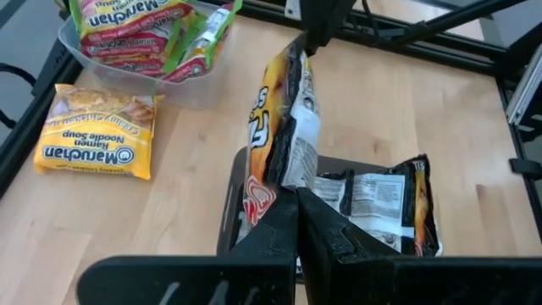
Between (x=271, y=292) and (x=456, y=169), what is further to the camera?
(x=456, y=169)

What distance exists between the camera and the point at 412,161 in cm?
28.3

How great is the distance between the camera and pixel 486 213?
40.6 cm

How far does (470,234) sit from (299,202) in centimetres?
41.5

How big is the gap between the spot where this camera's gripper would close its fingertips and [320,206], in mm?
24

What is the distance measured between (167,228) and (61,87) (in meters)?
0.235

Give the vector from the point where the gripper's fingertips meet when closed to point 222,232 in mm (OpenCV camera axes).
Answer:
(-62, 60, 171)

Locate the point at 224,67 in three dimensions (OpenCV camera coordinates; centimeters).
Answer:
(-8.0, -14.5, 45.1)

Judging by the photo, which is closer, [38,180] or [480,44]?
[38,180]

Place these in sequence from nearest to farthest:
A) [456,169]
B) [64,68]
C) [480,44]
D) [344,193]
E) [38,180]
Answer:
1. [344,193]
2. [38,180]
3. [64,68]
4. [456,169]
5. [480,44]

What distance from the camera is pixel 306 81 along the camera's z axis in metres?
0.126

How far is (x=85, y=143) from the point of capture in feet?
1.079

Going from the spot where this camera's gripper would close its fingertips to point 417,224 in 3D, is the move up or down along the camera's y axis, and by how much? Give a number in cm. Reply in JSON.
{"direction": "down", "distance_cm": 4.5}

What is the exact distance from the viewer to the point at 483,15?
0.443 m

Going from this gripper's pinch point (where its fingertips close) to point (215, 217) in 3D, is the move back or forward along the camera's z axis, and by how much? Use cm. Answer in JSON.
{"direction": "forward", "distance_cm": 23.5}

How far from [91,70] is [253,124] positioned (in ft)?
1.169

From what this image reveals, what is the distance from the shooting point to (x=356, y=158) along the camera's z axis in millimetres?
414

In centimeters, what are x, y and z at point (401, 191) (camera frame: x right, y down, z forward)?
(12.9, 3.7, 27.3)

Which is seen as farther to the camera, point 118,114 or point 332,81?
point 332,81

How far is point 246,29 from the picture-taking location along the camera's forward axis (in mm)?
497

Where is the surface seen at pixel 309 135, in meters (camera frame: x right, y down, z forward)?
(0.016, -0.009, 0.122)

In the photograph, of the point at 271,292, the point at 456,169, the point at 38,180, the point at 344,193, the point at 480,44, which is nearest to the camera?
the point at 271,292

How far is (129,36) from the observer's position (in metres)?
0.325

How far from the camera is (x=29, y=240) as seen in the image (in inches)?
11.93

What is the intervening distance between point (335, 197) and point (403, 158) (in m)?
0.201

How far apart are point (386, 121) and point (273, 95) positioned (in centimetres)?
37.5

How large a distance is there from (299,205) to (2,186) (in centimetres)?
39.9
